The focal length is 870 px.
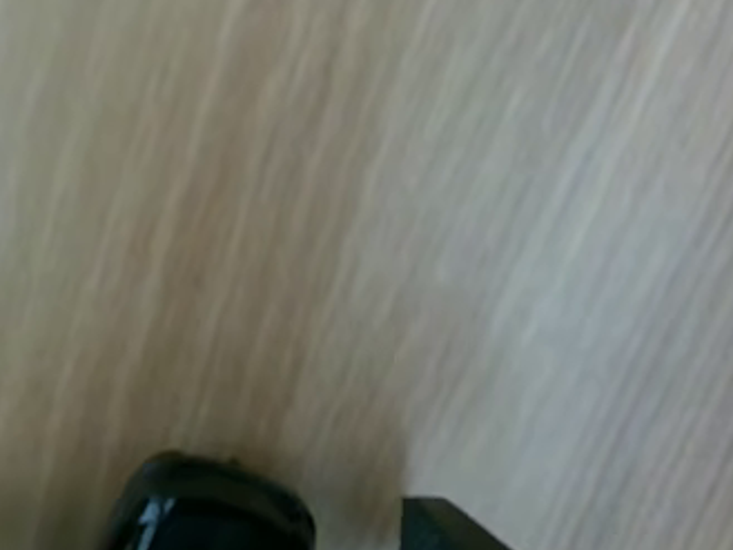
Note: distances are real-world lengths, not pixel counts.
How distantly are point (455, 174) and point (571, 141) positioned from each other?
1.7cm

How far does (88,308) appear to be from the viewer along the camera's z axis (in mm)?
118

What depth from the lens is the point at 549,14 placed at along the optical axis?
0.12 metres

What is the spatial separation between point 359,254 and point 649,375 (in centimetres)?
4.7

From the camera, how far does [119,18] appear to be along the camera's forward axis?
112mm

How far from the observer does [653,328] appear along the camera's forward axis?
13.2 centimetres

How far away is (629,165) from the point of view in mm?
127

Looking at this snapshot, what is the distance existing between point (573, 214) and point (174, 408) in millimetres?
63

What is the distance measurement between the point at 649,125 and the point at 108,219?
0.08 metres

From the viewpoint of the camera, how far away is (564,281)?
5.06 inches

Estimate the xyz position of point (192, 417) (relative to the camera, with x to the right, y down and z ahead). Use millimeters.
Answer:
(-25, 21, 124)

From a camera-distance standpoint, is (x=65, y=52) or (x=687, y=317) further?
(x=687, y=317)

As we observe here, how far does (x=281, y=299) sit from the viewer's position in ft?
0.40

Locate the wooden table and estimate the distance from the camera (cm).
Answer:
(210,85), 11.5 cm

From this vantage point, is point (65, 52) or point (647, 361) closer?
point (65, 52)

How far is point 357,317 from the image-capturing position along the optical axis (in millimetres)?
125

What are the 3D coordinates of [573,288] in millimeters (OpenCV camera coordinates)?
(29, 2, 129)
